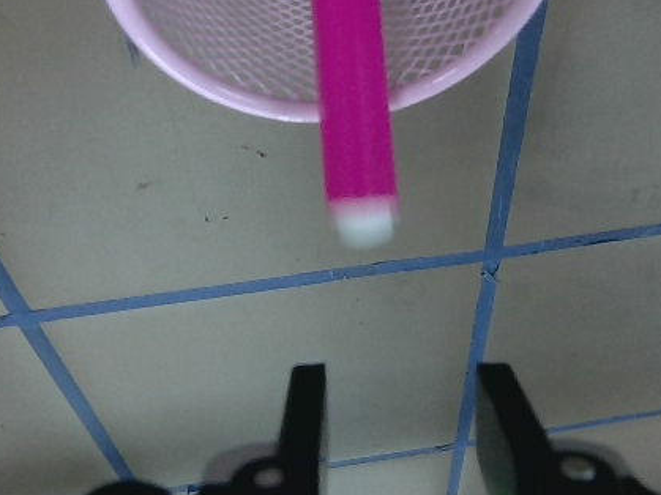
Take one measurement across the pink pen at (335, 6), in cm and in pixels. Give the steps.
Actual span: about 1.4 cm
Edge pixels: (312, 8), (378, 3)
Apparent span = sqrt((378 - 312)^2 + (8 - 3)^2) = 66 px
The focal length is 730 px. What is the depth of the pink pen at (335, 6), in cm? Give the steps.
Depth = focal length * actual span / apparent span = 730 * 1.4 / 66 = 15.5 cm
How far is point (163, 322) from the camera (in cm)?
38.7
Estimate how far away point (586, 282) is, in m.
0.42
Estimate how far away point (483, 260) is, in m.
0.39
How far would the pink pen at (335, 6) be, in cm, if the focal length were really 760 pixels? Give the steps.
Depth = focal length * actual span / apparent span = 760 * 1.4 / 66 = 16.1 cm
